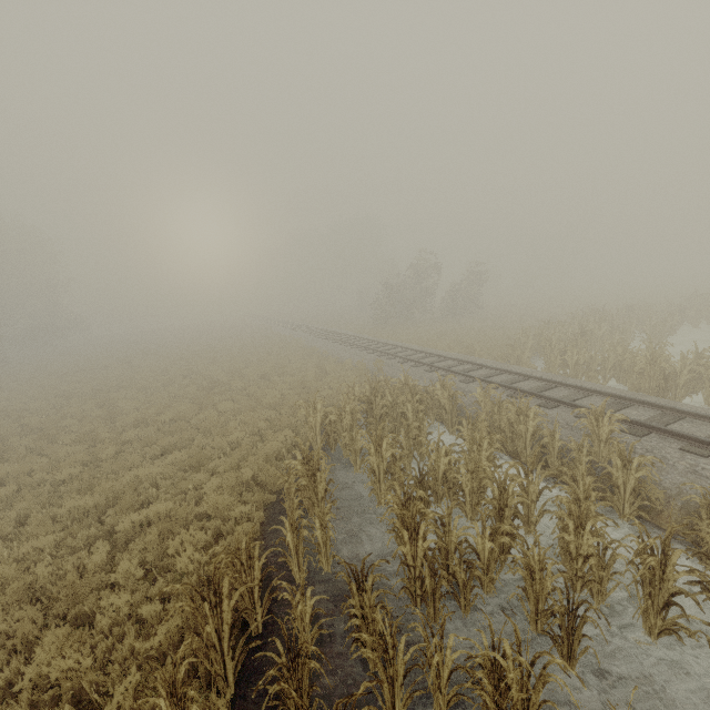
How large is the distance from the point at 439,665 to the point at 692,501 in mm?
6116

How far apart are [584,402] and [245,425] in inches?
446

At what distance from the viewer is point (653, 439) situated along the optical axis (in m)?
8.48

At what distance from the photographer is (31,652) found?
16.7ft

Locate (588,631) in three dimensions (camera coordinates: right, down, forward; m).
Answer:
(3.34, 3.96, 5.08)

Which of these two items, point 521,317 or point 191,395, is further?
point 521,317

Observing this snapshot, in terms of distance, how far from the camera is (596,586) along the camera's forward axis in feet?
17.1

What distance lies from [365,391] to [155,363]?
72.1 feet

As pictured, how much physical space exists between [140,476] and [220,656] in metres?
6.71

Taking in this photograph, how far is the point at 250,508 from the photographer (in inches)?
319

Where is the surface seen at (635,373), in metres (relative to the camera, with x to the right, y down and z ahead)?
(10.28, 0.67, 13.02)

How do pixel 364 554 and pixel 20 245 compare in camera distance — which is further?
pixel 20 245

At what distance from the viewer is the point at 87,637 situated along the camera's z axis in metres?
5.33

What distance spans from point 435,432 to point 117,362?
2831 centimetres

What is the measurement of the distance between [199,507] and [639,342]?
24638mm

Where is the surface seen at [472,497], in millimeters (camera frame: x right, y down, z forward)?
(2417, 2944, 7332)

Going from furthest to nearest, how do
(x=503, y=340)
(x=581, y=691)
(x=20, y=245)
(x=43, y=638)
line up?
(x=20, y=245) > (x=503, y=340) > (x=43, y=638) > (x=581, y=691)

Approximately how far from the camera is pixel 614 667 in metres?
4.61

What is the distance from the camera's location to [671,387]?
39.3 feet

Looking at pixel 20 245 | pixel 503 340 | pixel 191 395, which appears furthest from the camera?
pixel 20 245

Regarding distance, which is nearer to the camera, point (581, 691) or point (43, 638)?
point (581, 691)
